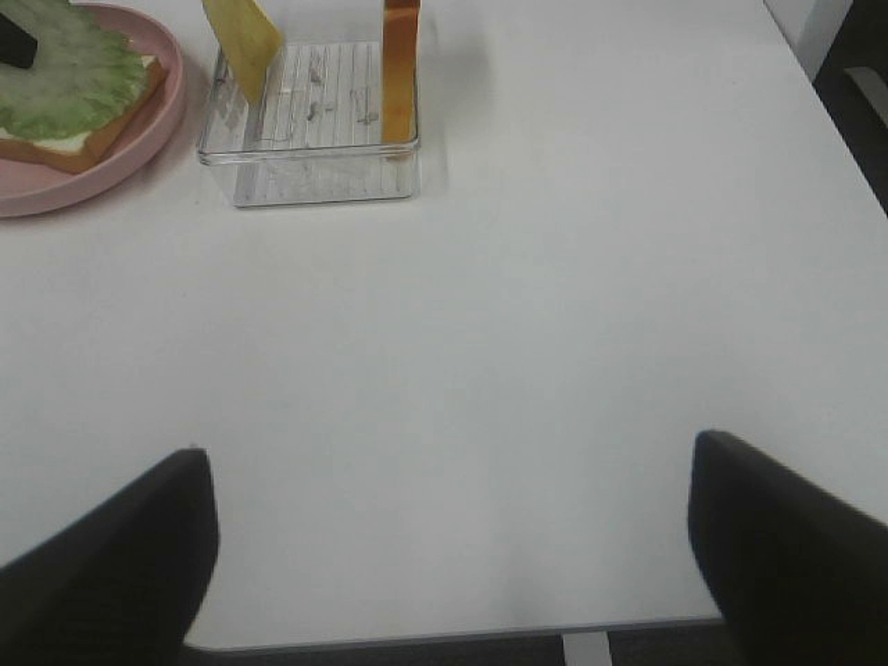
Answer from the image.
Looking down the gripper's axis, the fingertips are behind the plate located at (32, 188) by 35.4 centimeters.
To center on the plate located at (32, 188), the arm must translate left.
